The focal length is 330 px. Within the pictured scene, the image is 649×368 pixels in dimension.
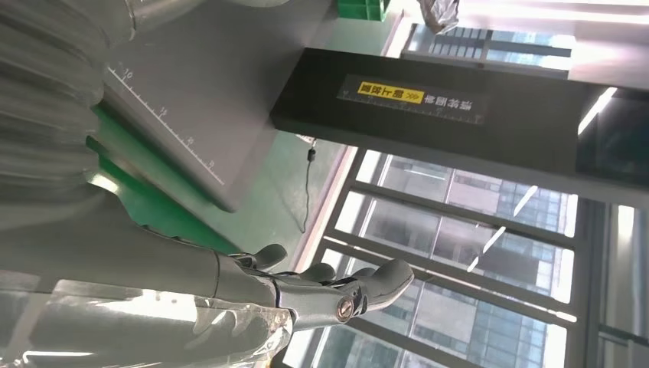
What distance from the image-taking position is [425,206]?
2.852 meters

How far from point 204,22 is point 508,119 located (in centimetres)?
35.6

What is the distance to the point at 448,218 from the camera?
277.0 cm

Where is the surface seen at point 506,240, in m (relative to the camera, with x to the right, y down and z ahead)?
(1.435, 0.408, 2.570)

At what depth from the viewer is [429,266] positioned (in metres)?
2.619

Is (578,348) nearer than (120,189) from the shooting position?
No

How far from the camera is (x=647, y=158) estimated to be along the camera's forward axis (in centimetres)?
33.7

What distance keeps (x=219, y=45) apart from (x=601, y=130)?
42.9 centimetres

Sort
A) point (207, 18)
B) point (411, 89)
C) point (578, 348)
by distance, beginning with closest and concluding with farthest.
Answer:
point (207, 18)
point (411, 89)
point (578, 348)

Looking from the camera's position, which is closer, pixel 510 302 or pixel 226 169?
pixel 226 169

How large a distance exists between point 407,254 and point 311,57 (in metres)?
2.424

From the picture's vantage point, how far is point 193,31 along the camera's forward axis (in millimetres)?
319

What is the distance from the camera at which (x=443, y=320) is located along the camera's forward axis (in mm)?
2391

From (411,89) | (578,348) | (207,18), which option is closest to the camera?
(207,18)

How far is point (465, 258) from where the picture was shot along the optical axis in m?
2.585

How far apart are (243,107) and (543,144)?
35.7 cm

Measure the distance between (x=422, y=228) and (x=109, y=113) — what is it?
273.7cm

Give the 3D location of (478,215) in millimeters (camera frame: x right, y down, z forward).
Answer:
(1281, 221, 2709)

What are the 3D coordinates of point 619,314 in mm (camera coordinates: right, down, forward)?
(1877, 801, 2070)

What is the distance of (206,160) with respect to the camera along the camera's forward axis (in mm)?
381

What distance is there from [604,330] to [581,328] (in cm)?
11.8

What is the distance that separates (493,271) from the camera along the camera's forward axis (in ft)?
8.171

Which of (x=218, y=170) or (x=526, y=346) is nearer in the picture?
(x=218, y=170)
